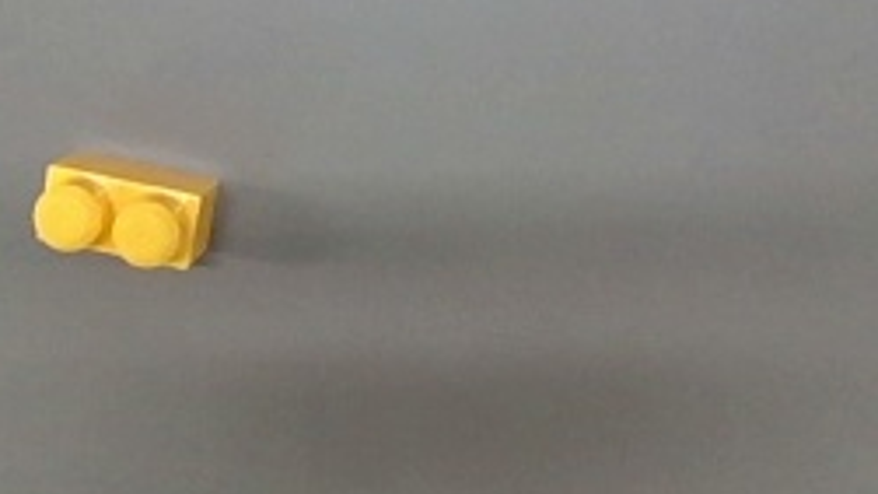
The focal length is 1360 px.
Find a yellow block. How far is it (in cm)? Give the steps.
Position in the image: (138, 211)
Edge pixels: (43, 195), (211, 228)
Size in the image = √((211 − 43)² + (228 − 195)²) = 171 px
Real size ≈ 6.6 cm
Depth = focal length × real size ÷ size in the image = 1360 × 6.6 ÷ 171 = 52.5 cm
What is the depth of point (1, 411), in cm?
58.2
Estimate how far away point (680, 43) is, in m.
0.563
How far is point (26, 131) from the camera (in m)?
0.571
